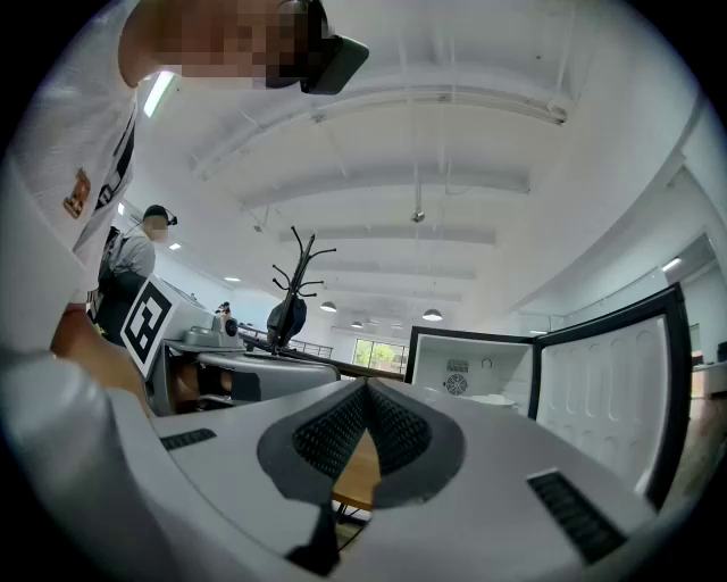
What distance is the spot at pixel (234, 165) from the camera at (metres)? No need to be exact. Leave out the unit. 2.9
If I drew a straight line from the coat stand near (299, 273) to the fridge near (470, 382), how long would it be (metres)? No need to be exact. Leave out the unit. 1.3
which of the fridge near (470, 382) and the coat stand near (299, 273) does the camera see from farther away coat stand
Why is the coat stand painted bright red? The coat stand isn't red; it's black.
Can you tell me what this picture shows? A fisheye view from a gripper in a bright white room shows an open fridge-like appliance, a black coat stand, a black-and-white marker and people on the left.
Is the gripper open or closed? Closed or nearly closed, with the tips together.
